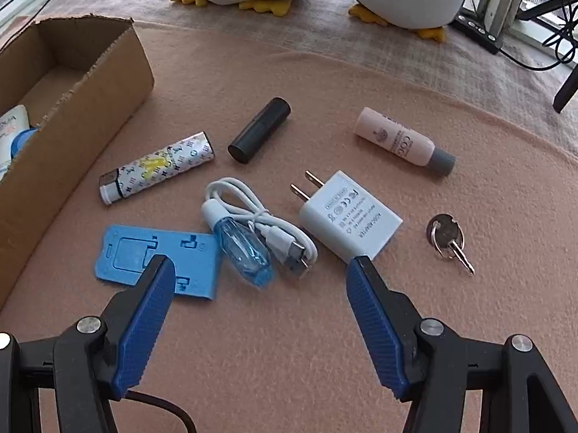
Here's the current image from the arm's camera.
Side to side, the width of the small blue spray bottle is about 1.7 cm.
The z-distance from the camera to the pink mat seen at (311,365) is 14.6 cm.
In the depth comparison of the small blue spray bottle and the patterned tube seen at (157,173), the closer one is the small blue spray bottle.
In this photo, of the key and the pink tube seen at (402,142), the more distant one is the pink tube.
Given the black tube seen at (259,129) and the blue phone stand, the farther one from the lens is the black tube.
